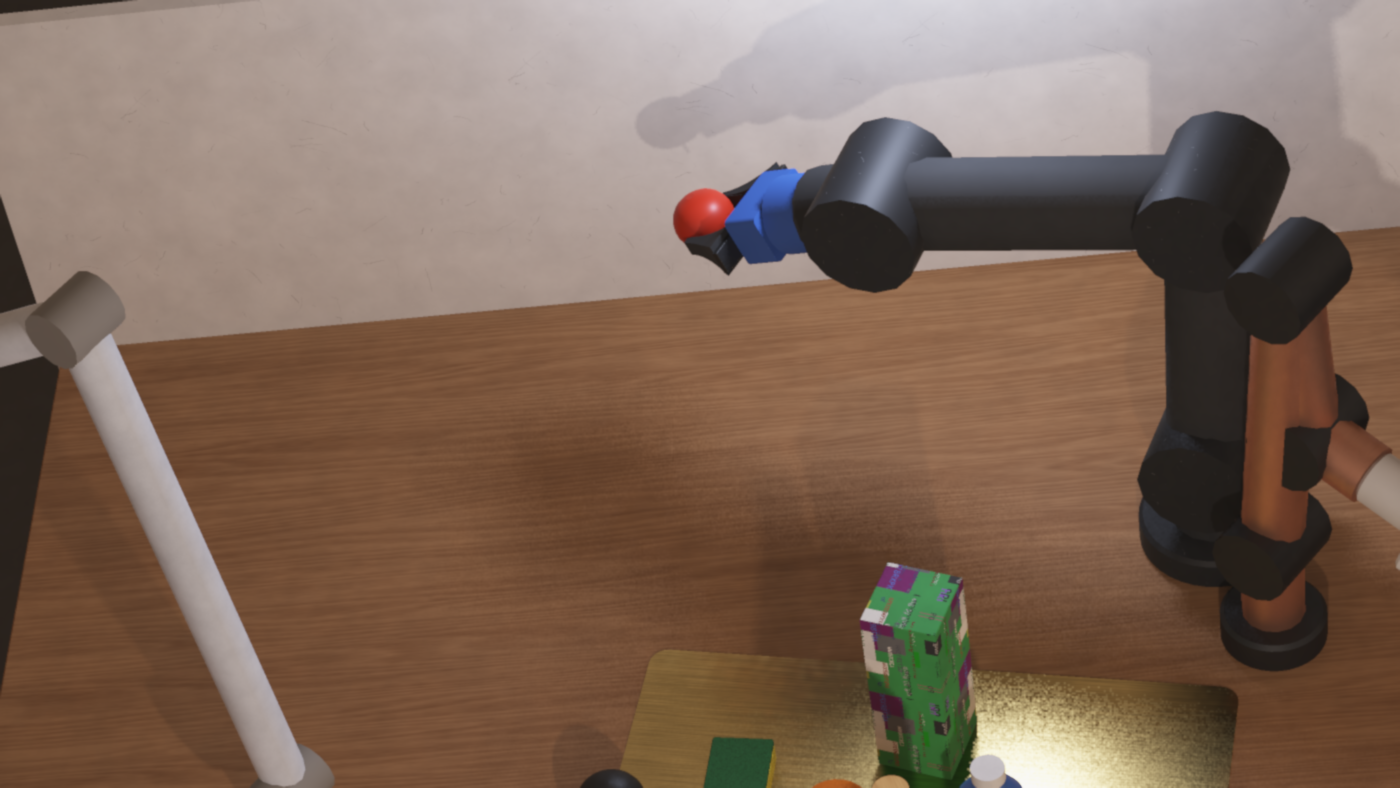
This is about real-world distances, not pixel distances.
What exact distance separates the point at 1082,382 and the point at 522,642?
0.63 metres

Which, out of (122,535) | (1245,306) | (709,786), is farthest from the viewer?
(122,535)

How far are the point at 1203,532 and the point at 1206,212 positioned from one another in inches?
15.76

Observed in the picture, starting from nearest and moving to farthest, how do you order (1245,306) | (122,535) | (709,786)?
(1245,306)
(709,786)
(122,535)

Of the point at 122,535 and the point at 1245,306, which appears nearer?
the point at 1245,306

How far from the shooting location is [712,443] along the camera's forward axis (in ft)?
11.89

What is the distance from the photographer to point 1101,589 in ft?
11.21

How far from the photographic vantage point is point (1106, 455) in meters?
3.54

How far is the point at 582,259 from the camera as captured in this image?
3759mm

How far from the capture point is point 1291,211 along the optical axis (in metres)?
3.72

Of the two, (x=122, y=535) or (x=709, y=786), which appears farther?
(x=122, y=535)

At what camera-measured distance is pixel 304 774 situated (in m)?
3.19

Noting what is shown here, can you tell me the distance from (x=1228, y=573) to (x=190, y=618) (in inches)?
36.83

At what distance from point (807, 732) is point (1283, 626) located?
0.45m

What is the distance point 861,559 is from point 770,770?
11.36 inches

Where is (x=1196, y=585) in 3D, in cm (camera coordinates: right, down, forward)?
(46.9, 18.1, 340.0)

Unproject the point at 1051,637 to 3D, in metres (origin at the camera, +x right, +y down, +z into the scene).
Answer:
(0.330, 0.228, 3.380)

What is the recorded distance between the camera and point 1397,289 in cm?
366.4

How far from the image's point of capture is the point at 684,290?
3.79 metres

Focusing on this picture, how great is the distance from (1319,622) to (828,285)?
714 millimetres

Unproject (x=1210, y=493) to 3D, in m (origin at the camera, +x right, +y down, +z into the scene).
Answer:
(0.471, 0.092, 3.324)

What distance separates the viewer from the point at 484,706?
3.40 metres
